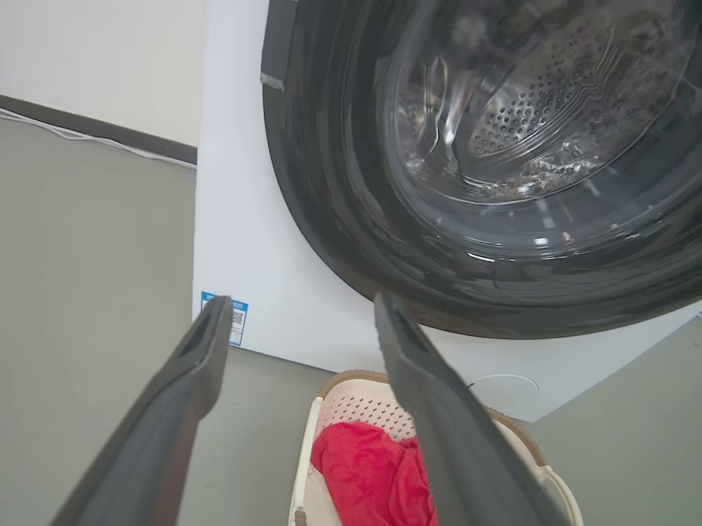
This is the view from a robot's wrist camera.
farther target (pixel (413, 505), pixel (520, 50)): pixel (413, 505)
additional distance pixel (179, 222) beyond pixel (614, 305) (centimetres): 34.6
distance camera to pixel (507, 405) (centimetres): 60.7
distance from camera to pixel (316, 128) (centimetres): 31.0
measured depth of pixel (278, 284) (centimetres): 46.4
